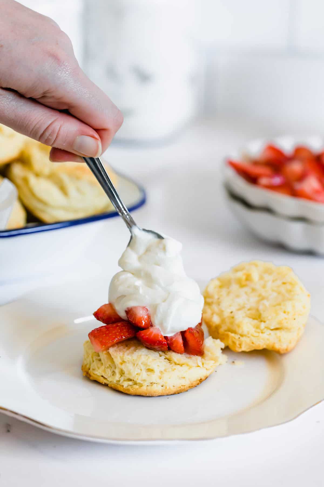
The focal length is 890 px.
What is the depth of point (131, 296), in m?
0.437
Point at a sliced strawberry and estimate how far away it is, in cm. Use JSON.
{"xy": [111, 335], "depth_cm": 43.1}
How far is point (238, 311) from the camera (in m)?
0.468
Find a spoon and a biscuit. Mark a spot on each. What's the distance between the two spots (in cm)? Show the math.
Spoon: pixel (114, 195), depth ≈ 45.1 cm
Biscuit: pixel (150, 367), depth ≈ 42.5 cm
Gap across the image ≈ 8.5 cm
Depth gap = 45.1 - 42.5 = 2.6 cm
Straight-line distance = √(gap across the image² + depth gap²) = √(8.5² + 2.6²) = 8.9 cm
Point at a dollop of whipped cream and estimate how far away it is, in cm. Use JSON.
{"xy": [156, 283], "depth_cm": 43.8}
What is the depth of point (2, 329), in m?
0.459
